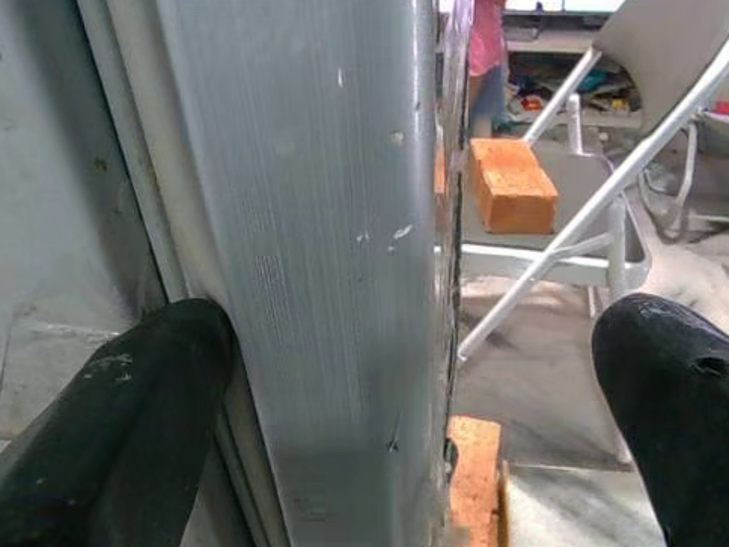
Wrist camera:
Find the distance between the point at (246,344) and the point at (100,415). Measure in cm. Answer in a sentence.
The real-world distance between the point at (246,344) and the point at (100,415) is approximately 3.3 centimeters.
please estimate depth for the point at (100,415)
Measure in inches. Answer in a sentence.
The point at (100,415) sits 2.6 inches from the camera.
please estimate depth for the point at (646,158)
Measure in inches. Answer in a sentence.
In this image, the depth of the point at (646,158) is roughly 29.4 inches.
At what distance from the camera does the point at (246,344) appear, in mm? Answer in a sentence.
From where the picture was taken, the point at (246,344) is about 97 millimeters away.
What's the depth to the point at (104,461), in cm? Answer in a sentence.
The point at (104,461) lies at roughly 6.1 centimeters from the camera.
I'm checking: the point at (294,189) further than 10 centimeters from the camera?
Nope.
